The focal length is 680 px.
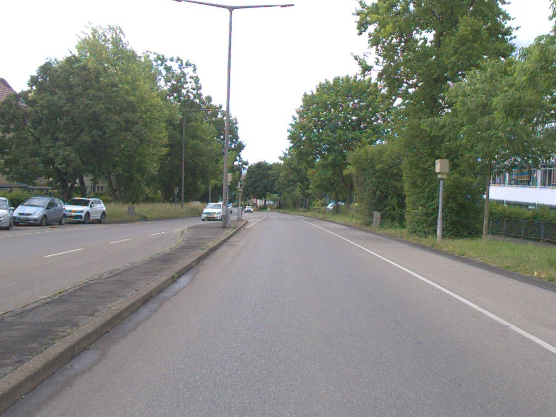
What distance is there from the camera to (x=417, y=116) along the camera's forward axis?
27998 millimetres

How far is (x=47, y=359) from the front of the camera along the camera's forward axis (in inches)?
239

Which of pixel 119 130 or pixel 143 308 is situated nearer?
pixel 143 308

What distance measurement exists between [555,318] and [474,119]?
16.6 metres

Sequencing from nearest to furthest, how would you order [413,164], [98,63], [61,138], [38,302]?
[38,302] < [413,164] < [61,138] < [98,63]

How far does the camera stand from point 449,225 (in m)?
27.1

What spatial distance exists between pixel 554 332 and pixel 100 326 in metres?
5.39

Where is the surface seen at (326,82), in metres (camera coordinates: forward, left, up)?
(72.15, -5.18, 12.90)

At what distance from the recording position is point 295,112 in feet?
225

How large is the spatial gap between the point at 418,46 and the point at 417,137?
3.61 metres

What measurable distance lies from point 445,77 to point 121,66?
37.7 meters

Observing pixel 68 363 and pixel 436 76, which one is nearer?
pixel 68 363

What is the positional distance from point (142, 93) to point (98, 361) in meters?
55.0

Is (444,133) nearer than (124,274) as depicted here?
No

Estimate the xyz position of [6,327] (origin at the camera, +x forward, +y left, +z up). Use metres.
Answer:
(7.87, 3.08, -1.28)

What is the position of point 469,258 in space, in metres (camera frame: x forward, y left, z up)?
(18.01, -5.14, -1.27)

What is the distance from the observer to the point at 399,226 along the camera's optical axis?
115ft

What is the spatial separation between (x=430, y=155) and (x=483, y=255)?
1122cm

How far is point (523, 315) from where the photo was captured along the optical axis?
9.46 meters

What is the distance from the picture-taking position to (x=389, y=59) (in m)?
29.9

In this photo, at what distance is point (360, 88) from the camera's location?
66044 mm

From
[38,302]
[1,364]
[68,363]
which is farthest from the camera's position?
[38,302]

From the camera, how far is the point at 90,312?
338 inches
